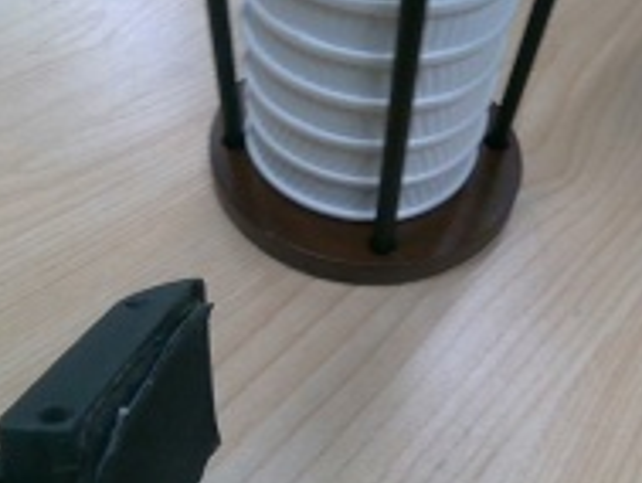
In terms of distance to the camera, which is greater: the surface at (202,39) or the surface at (358,147)?
Answer:
My answer is the surface at (202,39).
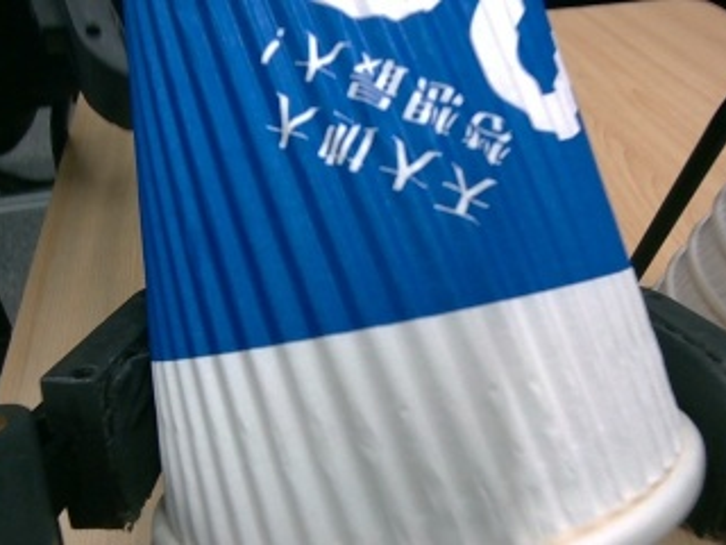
In terms of distance to the camera, which is greater: the surface at (622,85) or the surface at (702,157)?
Answer:
My answer is the surface at (622,85).
